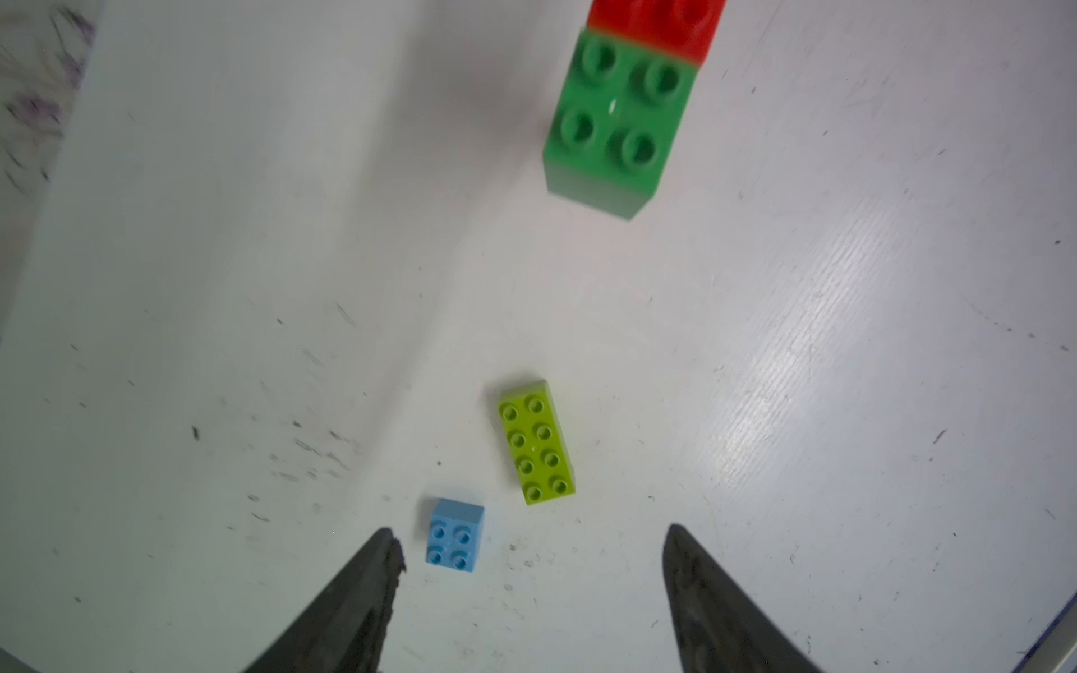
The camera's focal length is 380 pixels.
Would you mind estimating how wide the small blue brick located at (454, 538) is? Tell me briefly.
Somewhere near 3.2 cm.
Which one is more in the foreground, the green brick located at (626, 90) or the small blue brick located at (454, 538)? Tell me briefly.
The green brick.
